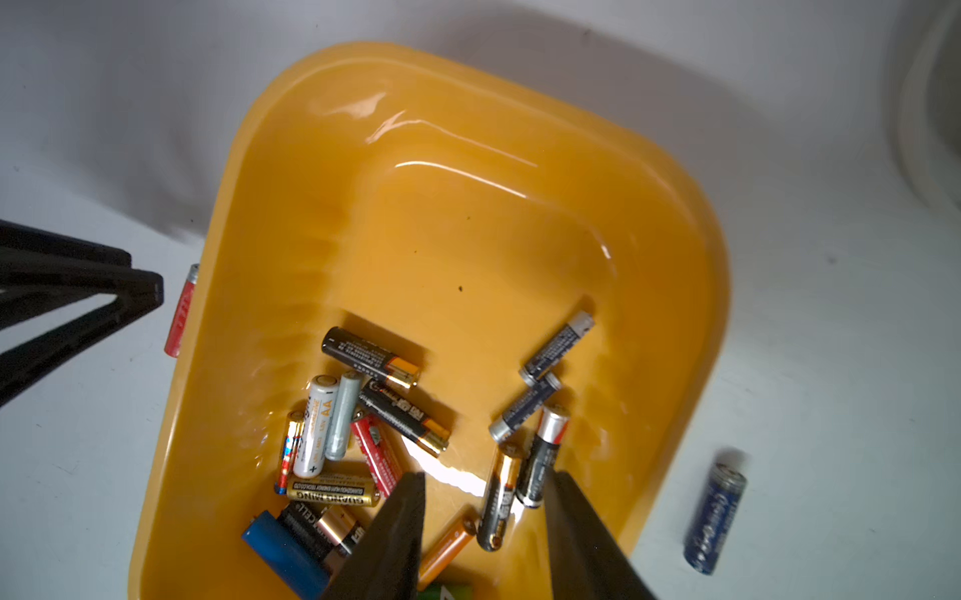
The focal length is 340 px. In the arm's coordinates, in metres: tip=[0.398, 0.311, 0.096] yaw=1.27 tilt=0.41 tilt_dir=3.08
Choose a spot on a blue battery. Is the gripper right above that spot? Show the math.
Blue battery: at (714, 516)
Spot straight below the gripper: (496, 392)
Gap right in the image ≈ 0.105 m
Gap up in the image ≈ -0.049 m
Image right, in the arm's axes = (cos(yaw), sin(yaw)) = (cos(1.27), sin(1.27)) = (0.296, 0.955)
Image up, in the arm's axes = (-sin(yaw), cos(yaw)) = (-0.955, 0.296)
Move = gap right × image right + gap up × image up = 0.105 × (0.296, 0.955) + (-0.049) × (-0.955, 0.296) = (0.078, 0.086) m
Goal = tip + move = (0.398, 0.311) + (0.078, 0.086) = (0.476, 0.397) m
Distance to move = √(0.078² + 0.086²) = 0.116 m
Lined up (within 0.02 m)? 0.116 ≥ 0.02, so no
